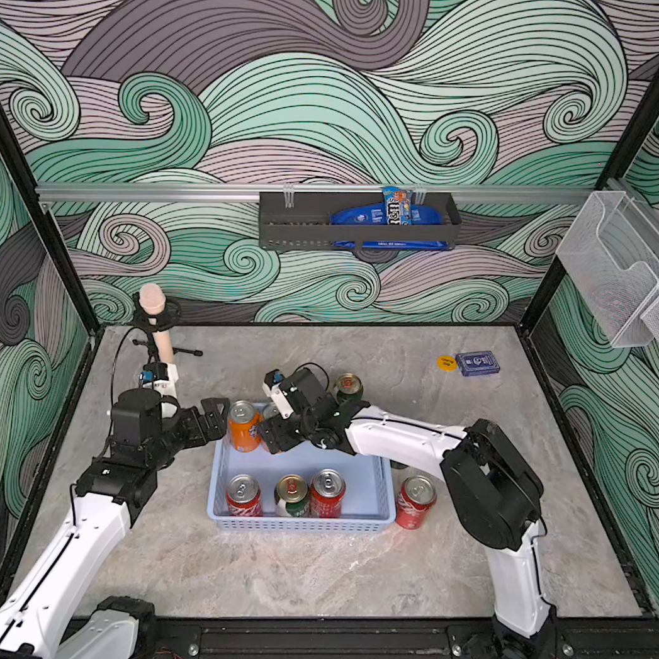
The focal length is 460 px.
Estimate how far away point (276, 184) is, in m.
0.973
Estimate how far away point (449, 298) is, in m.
1.222
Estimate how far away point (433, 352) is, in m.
1.183
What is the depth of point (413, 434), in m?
0.601
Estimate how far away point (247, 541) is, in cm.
86.8
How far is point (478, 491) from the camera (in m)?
0.514
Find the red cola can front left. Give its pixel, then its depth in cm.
(243, 492), 80.9 cm
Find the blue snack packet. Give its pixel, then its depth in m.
(398, 206), 0.919 m
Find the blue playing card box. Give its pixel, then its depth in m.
(482, 362), 1.133 m
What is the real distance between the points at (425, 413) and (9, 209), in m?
0.986
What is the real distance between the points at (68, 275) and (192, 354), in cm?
35.4
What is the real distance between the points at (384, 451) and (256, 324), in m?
0.716
